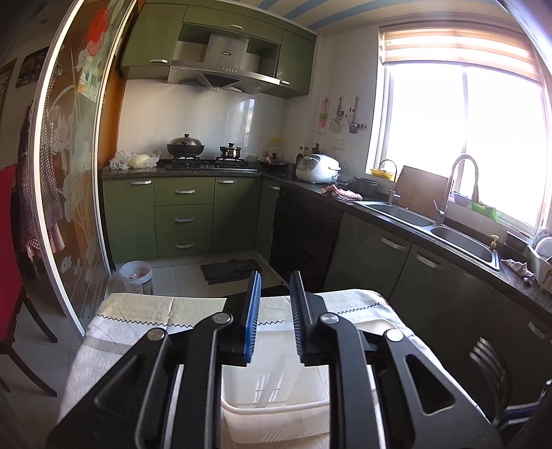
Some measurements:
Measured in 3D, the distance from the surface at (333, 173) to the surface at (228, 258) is 1.18 meters.
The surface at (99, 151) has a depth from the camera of 1.03 meters.
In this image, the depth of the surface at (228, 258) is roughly 1.91 meters.
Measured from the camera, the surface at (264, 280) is 1.64 meters away.
